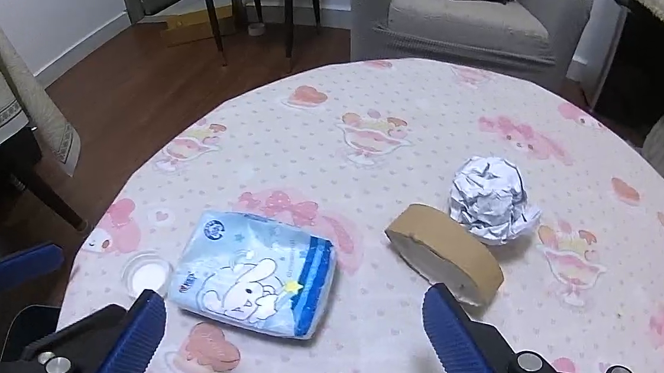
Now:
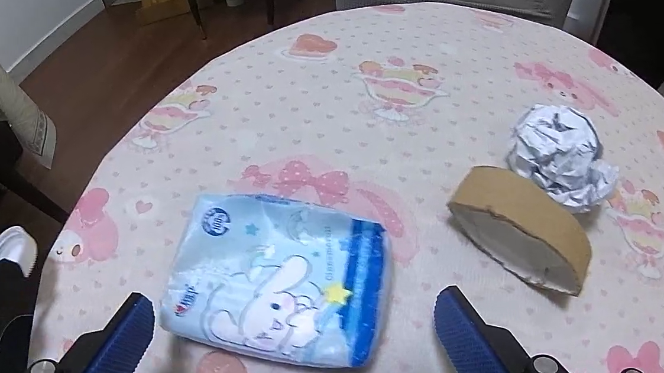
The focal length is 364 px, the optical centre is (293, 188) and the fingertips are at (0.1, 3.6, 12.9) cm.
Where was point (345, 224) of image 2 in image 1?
[306, 240]
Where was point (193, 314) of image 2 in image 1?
[191, 291]
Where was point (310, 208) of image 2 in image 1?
[282, 226]
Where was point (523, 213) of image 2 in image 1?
[441, 242]
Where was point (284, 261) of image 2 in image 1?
[259, 262]
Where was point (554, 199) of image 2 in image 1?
[474, 233]
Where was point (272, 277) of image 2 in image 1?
[249, 271]
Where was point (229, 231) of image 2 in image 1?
[222, 237]
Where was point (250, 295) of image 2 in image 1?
[233, 282]
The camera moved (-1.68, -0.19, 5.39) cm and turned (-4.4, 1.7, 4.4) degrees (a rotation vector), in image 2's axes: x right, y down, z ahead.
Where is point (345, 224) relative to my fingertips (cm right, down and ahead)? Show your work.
Match in image 1: (306, 240)
Lens distortion: small
With the camera's turn undone = (306, 240) rotated by (4.4, -1.7, -4.4) degrees = (298, 211)
Parallax in x = 298 - 345 = -47 px
Pixels from centre = 298 - 293 = 5 px
Depth = (focal length * move right - pixels from centre * move ahead) / parallax = (364 * (-1.68) - 5 * 5.39) / (-47) = (-611.52 - 26.95) / (-47) = -638.47 / (-47) = 13.6 cm
Right of the camera = (x - centre x) * depth / focal length = (345 - 293) * 13.6 / 364 = 1.9 cm
Down from the camera = (y - centre y) * depth / focal length = (224 - 188) * 13.6 / 364 = 1.3 cm
Offset = (right, down, depth) - fingertips = (1.9, 1.3, 13.6) - (0.1, 3.6, 12.9) = (1.8, -2.3, 0.7) cm
Is that point where the fingertips would close? no
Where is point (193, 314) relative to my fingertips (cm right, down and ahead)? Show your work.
Match in image 1: (191, 291)
Lens distortion: small
With the camera's turn undone = (191, 291) rotated by (4.4, -1.7, -4.4) degrees = (188, 270)
Parallax in y = 270 - 314 = -44 px
Pixels from centre = 270 - 188 = 82 px
Depth = (focal length * move down - pixels from centre * move ahead) / parallax = (364 * (-0.19) - 82 * 5.39) / (-44) = (-69.16 - 441.98) / (-44) = -511.14 / (-44) = 11.6 cm
Right of the camera ≈ -3.4 cm
Down from the camera ≈ 4.3 cm
Offset = (right, down, depth) - fingertips = (-3.4, 4.3, 11.6) - (0.1, 3.6, 12.9) = (-3.5, 0.7, -1.3) cm
Is that point where the fingertips would close? maybe
